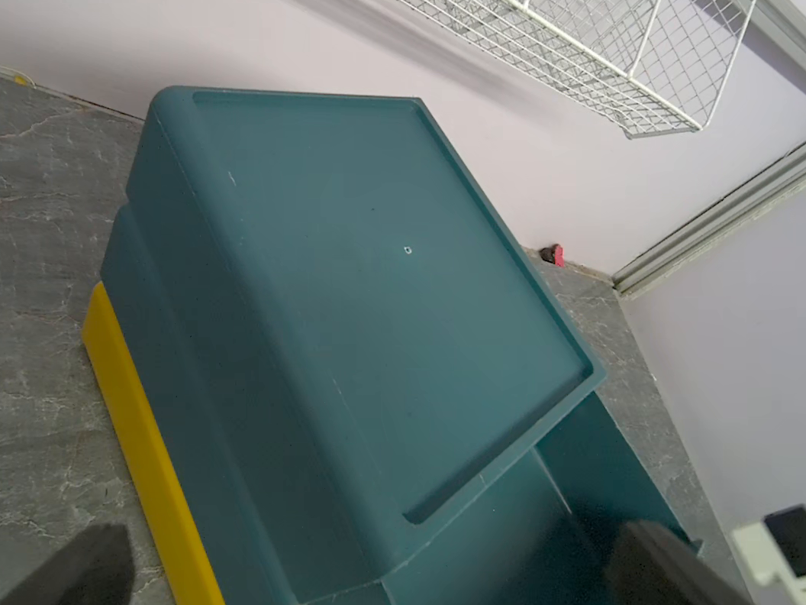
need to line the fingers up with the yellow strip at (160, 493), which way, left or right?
Left.
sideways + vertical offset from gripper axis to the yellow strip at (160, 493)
Left 11.7 cm / down 16.0 cm.
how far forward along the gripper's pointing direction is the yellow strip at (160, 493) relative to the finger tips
14.7 cm.
